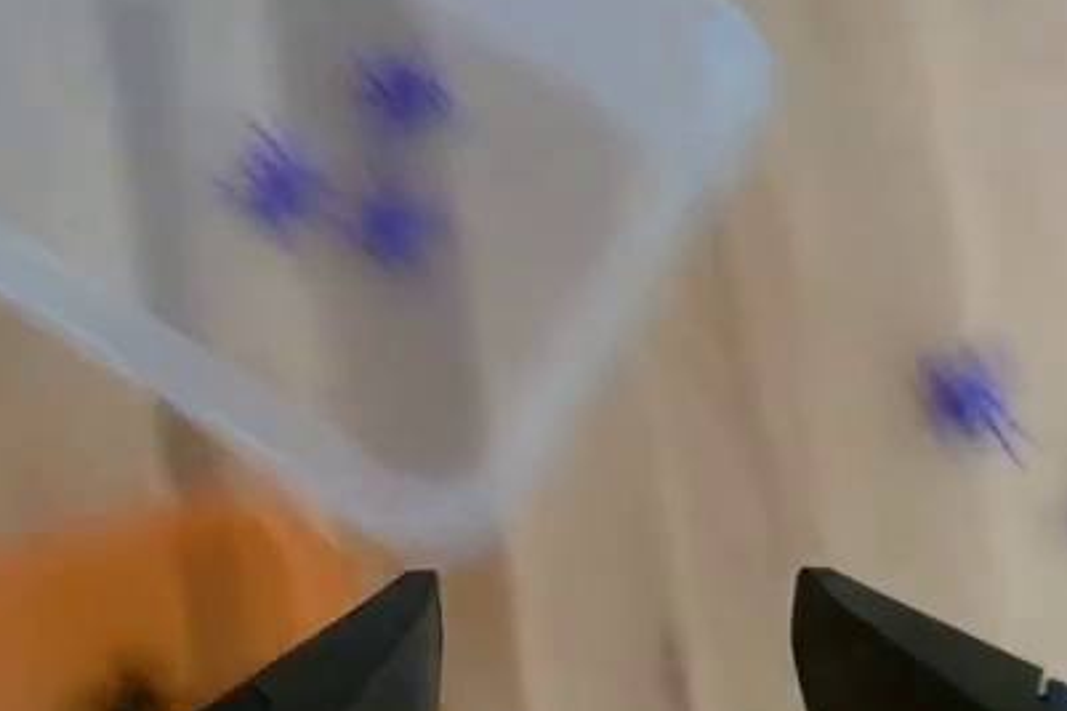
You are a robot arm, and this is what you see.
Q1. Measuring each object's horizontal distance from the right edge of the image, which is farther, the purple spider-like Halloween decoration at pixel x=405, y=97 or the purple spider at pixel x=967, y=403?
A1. The purple spider-like Halloween decoration.

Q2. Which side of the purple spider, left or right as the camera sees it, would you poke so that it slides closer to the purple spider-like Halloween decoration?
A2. Right.

